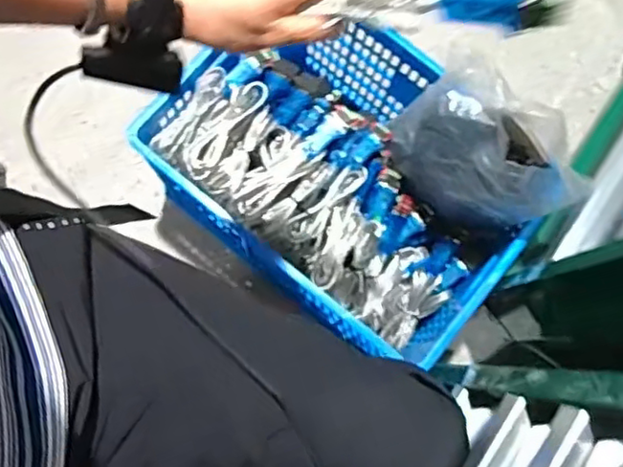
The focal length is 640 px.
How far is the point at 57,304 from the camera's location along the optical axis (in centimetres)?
44.1

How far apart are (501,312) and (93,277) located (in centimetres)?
74.5

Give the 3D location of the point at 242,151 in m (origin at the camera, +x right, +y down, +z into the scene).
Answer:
(-0.090, -0.107, 0.843)

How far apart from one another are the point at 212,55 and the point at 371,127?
0.777 feet

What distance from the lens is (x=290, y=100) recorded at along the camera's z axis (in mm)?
876

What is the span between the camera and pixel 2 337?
389 millimetres

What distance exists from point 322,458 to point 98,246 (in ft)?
0.767

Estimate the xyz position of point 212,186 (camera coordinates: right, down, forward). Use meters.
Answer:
(-0.126, -0.061, 0.828)

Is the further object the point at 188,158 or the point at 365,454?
the point at 188,158

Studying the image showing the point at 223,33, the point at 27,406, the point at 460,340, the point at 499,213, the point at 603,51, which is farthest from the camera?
the point at 603,51

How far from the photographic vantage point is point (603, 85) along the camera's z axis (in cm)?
114.8

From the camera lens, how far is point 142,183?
3.497ft

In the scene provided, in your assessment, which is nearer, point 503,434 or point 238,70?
point 503,434

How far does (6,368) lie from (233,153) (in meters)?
0.498

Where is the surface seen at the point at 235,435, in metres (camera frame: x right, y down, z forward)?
(-0.056, 0.150, 0.479)

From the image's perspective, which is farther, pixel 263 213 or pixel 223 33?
pixel 263 213

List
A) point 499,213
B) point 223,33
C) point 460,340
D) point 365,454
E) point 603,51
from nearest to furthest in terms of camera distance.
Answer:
1. point 223,33
2. point 365,454
3. point 499,213
4. point 460,340
5. point 603,51

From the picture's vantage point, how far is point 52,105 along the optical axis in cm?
105.0

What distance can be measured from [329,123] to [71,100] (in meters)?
0.462

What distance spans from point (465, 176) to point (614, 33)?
1.986 feet

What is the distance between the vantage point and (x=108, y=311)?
1.519 ft

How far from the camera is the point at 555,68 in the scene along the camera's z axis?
1155mm

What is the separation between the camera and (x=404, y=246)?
93.3 cm
